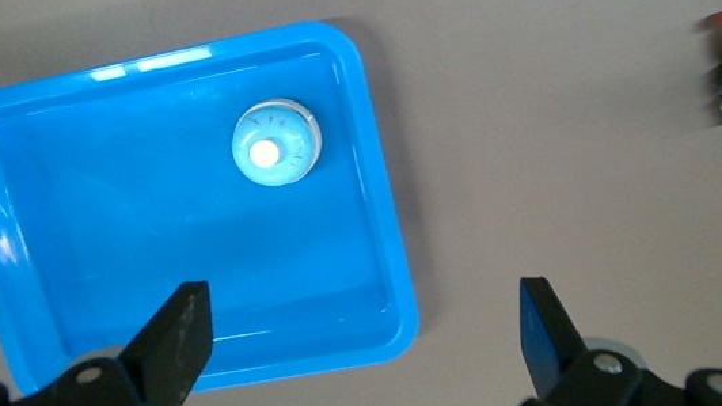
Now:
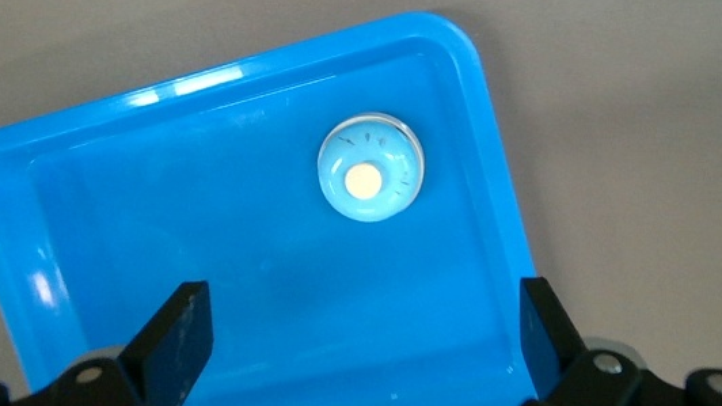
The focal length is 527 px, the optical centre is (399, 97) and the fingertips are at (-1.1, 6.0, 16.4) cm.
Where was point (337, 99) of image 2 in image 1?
[253, 86]
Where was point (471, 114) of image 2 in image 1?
[353, 105]
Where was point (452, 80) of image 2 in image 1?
[341, 79]
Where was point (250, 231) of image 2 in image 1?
[177, 191]
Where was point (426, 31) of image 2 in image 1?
[322, 38]
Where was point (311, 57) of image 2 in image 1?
[230, 52]
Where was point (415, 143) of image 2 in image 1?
[313, 124]
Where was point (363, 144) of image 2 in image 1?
[267, 124]
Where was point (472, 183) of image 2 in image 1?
[358, 160]
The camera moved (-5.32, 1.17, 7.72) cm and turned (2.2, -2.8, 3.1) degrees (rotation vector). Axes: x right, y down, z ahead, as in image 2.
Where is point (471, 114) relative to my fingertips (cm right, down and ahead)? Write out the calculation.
In image 1: (353, 105)
Lens distortion: small
Corrected for the turn = (353, 105) rotated by (-2.2, 2.8, -3.1) degrees = (380, 127)
Disparity in x = 380 - 471 = -91 px
Pixels from centre = 380 - 399 = -19 px
Depth = (focal length * move right - pixels from centre * move ahead) / disparity = (527 * (-5.32) - (-19) * 7.72) / (-91) = (-2803.64 - (-146.68)) / (-91) = -2656.96 / (-91) = 29.2 cm
Right of the camera = (x - centre x) * depth / focal length = (471 - 399) * 29.2 / 527 = 4.0 cm
Down from the camera = (y - centre y) * depth / focal length = (114 - 97) * 29.2 / 527 = 0.9 cm
From the fingertips = (right, down, depth) - fingertips = (4.0, 0.9, 29.2) - (-1.1, 6.0, 16.4) = (5.1, -5.1, 12.8) cm
Would closing now pinch that exact spot? no
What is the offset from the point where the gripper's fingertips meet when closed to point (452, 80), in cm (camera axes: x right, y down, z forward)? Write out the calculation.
In image 1: (341, 79)
Lens distortion: small
Corrected for the turn = (341, 79) rotated by (-2.2, 2.8, -3.1) degrees = (367, 102)
Disparity in x = 367 - 452 = -85 px
Pixels from centre = 367 - 399 = -32 px
Depth = (focal length * move right - pixels from centre * move ahead) / disparity = (527 * (-5.32) - (-32) * 7.72) / (-85) = (-2803.64 - (-247.04)) / (-85) = -2556.6 / (-85) = 30.1 cm
Right of the camera = (x - centre x) * depth / focal length = (452 - 399) * 30.1 / 527 = 3.0 cm
Down from the camera = (y - centre y) * depth / focal length = (80 - 97) * 30.1 / 527 = -1.0 cm
From the fingertips = (right, down, depth) - fingertips = (3.0, -1.0, 30.1) - (-1.1, 6.0, 16.4) = (4.1, -7.0, 13.7) cm
Would closing now pinch that exact spot? no
